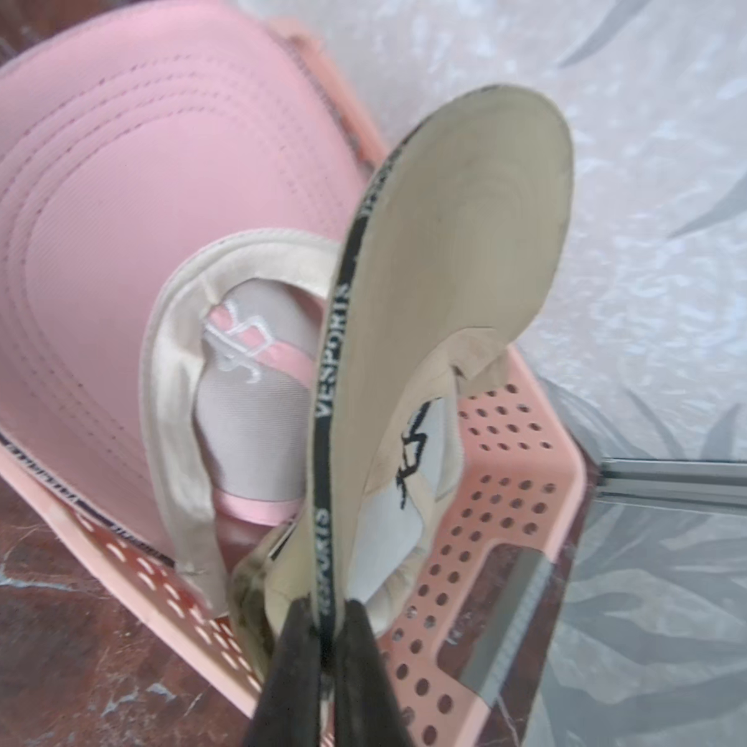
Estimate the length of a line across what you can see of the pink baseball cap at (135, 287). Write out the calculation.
True span ≈ 15.9 cm
Edges: (13, 452), (301, 65)
Apparent span = √((301 − 13)² + (452 − 65)²) = 482 px
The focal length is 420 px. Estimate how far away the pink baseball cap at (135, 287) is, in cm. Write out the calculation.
Depth = focal length × true span / apparent span = 420 × 15.9 / 482 = 13.9 cm
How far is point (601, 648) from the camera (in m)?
0.389
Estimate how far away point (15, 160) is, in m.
0.127
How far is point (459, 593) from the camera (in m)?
0.252
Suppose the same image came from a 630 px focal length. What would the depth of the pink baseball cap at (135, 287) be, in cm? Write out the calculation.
Depth = focal length × true span / apparent span = 630 × 15.9 / 482 = 20.8 cm
